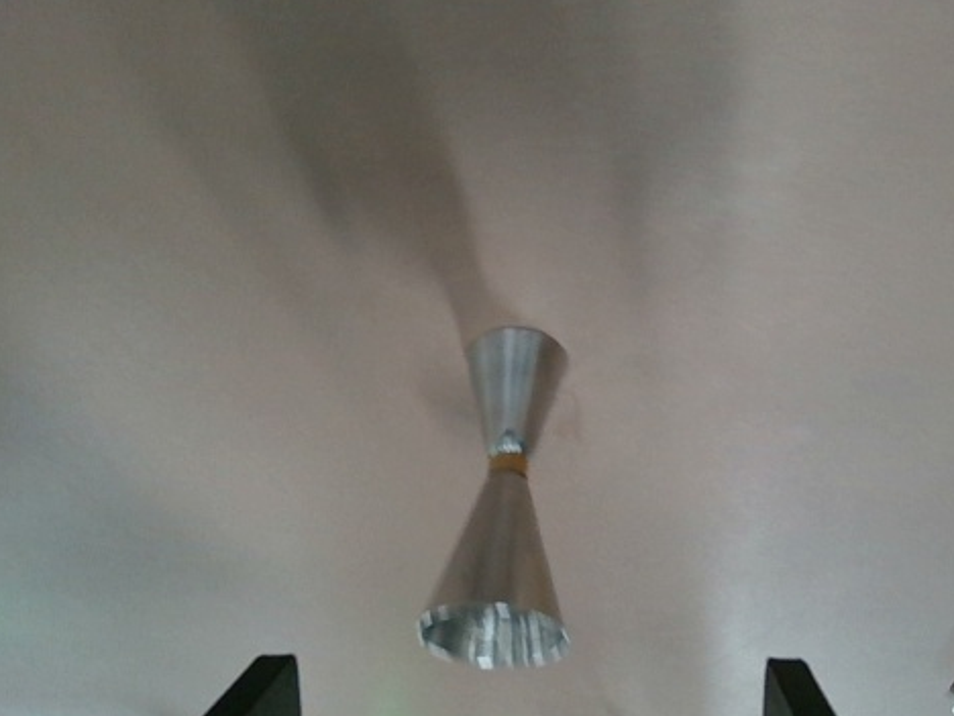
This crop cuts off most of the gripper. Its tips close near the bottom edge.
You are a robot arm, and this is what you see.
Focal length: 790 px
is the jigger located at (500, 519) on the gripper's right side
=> no
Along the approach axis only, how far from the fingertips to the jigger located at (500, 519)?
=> About 0.10 m along the axis.
